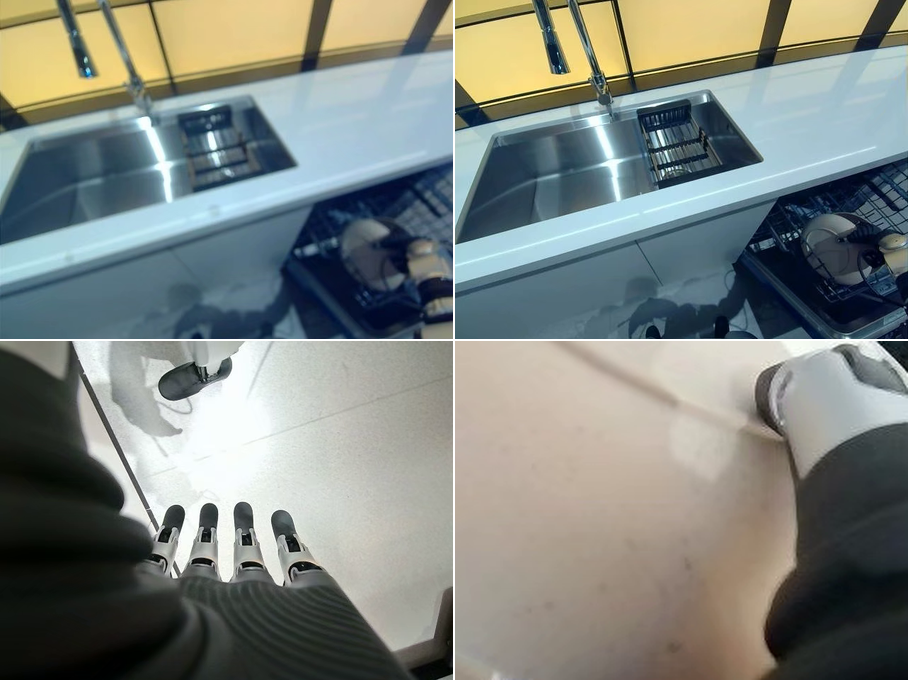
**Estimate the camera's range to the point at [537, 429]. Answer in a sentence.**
The photo places the point at [537, 429] at a depth of 84 mm.

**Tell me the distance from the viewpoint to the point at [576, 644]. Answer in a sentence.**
Along the camera's viewing axis, the point at [576, 644] is 85 mm out.

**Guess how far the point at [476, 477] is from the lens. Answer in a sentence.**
The range from the camera to the point at [476, 477] is 83 mm.

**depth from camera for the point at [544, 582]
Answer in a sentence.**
The point at [544, 582] has a depth from the camera of 84 mm.

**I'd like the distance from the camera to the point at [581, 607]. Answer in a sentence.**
The distance from the camera to the point at [581, 607] comes out to 85 mm.

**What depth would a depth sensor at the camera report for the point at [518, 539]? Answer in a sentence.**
The camera depth at the point at [518, 539] is 83 mm.

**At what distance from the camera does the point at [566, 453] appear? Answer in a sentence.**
In camera coordinates, the point at [566, 453] has a depth of 85 mm.

